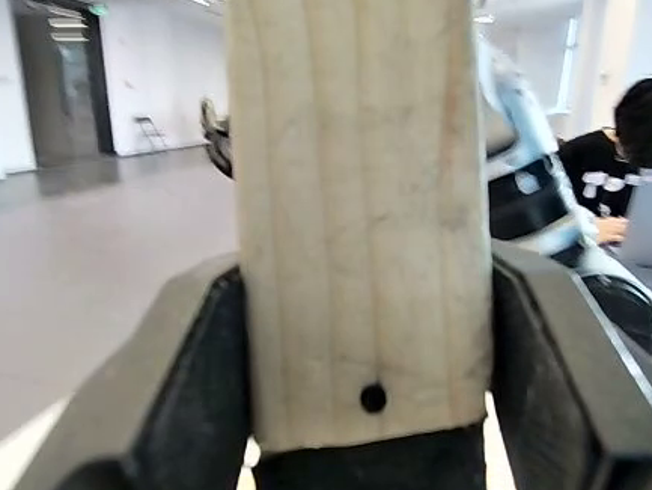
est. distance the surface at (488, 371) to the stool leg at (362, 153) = 4.2 centimeters
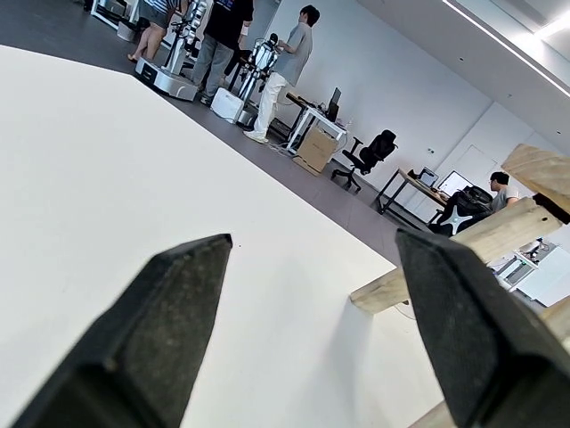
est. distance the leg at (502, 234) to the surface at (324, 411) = 21.8 centimeters
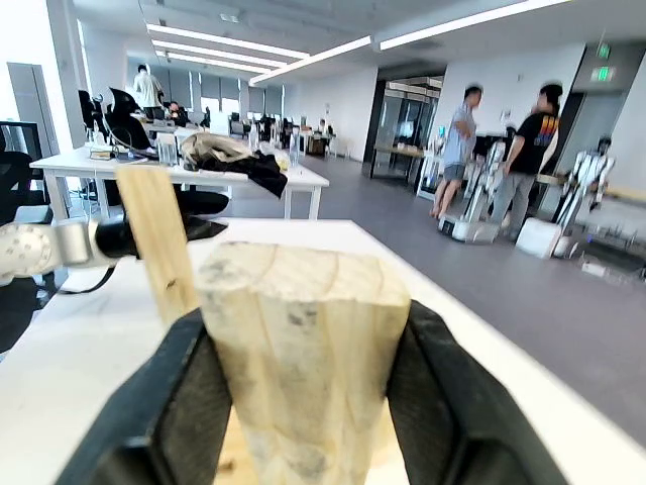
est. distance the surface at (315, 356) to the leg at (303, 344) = 0.4 centimeters
